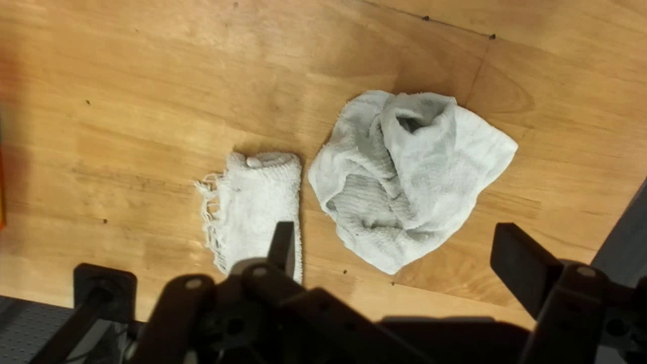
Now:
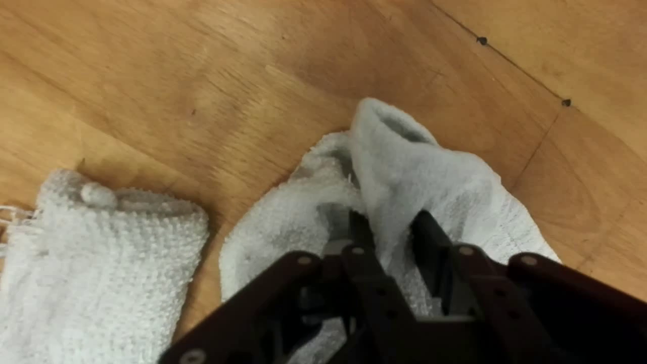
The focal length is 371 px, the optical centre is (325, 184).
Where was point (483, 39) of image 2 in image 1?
[426, 17]
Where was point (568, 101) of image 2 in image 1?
[493, 35]
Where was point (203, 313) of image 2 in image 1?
[309, 203]
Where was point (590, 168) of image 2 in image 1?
[519, 72]
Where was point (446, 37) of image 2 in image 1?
[402, 24]
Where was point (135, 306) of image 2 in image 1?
[280, 203]
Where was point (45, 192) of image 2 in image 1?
[233, 166]
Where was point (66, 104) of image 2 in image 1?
[220, 121]
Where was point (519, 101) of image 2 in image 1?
[459, 46]
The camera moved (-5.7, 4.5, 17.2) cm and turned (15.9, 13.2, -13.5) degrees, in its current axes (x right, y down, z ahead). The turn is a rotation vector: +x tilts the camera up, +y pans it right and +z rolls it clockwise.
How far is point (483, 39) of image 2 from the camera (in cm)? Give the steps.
In image 1: (426, 17)
Lens distortion: small
Corrected for the turn = (426, 17) rotated by (-15.9, -13.2, 13.5) degrees = (355, 148)
Shift in x = 355 − 483 = -128 px
Pixels from centre = 355 − 325 = 30 px
Depth = (focal length × move right − pixels from centre × move ahead) / shift = (371 × (-5.7) − 30 × 17.2) / (-128) = (-2114.7 − 516) / (-128) = -2630.7 / (-128) = 20.6 cm
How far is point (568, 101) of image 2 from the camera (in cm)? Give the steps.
In image 1: (493, 35)
Lens distortion: small
Corrected for the turn = (493, 35) rotated by (-15.9, -13.2, 13.5) degrees = (407, 179)
Shift in x = 407 − 568 = -161 px
Pixels from centre = 407 − 325 = 82 px
Depth = (focal length × move right − pixels from centre × move ahead) / shift = (371 × (-5.7) − 82 × 17.2) / (-161) = (-2114.7 − 1410.4) / (-161) = -3525.1 / (-161) = 21.9 cm
